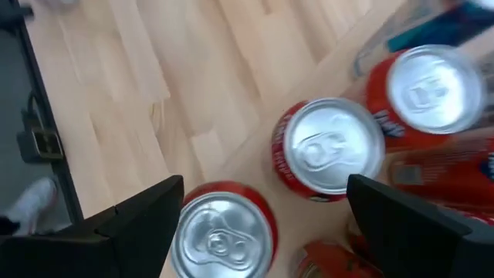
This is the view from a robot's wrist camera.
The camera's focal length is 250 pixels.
**Question:** If you swept your eyes down from the top edge of the picture, which of the red can at pixel (446,174) or the cola can at pixel (426,92) would you come to first?
**Answer:** the cola can

**Question:** Which of the cola can at pixel (426,92) or the red can at pixel (446,174) leaves more empty space between itself and the bottom of the image?
**Answer:** the cola can

**Question:** If you push the cola can at pixel (426,92) sideways from its right side, as seen from the camera, does it move toward the gripper or away from the gripper?
**Answer:** toward the gripper

